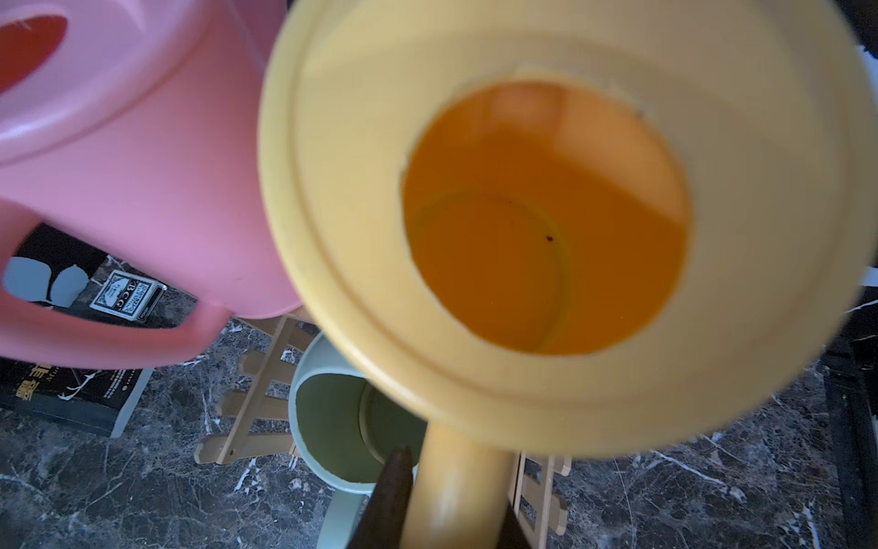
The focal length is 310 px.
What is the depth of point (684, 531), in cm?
34.5
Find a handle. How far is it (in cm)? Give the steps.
Pixel: (464, 471)
Endpoints: (414, 484), (505, 506)
Span in pixels = sqrt((505 - 414)^2 + (506 - 484)^2) = 94 px
Actual span: about 1.8 cm
Depth = focal length * actual span / span in pixels = 310 * 1.8 / 94 = 5.9 cm
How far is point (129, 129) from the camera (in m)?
0.077
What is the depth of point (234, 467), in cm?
40.7
